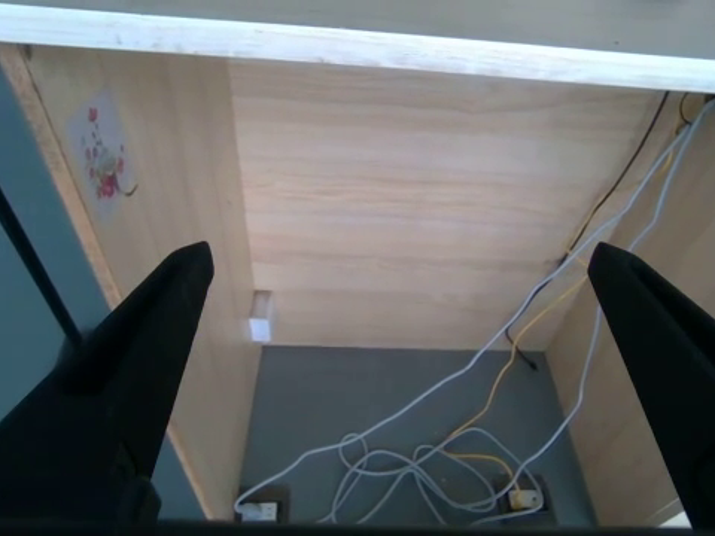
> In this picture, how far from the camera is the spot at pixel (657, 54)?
22.8 centimetres
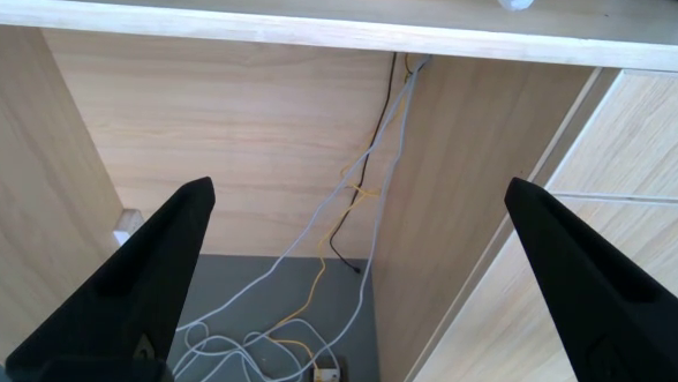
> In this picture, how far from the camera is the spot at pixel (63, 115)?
83.4 centimetres
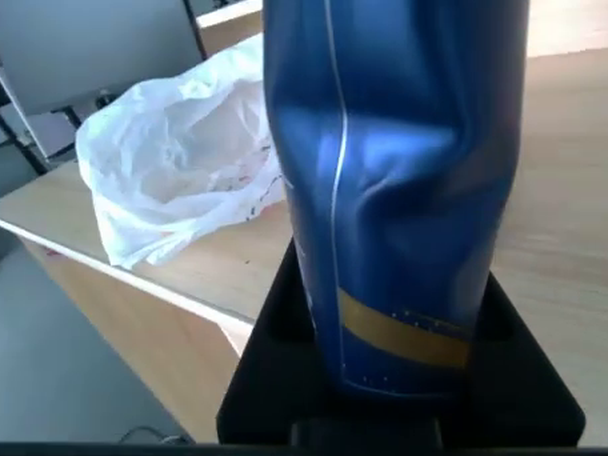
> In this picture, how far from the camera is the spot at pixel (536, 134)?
40.4 centimetres
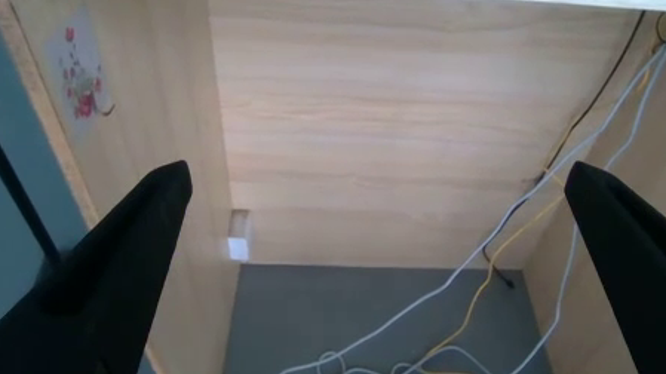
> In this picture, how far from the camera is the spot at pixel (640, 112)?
86.8 centimetres
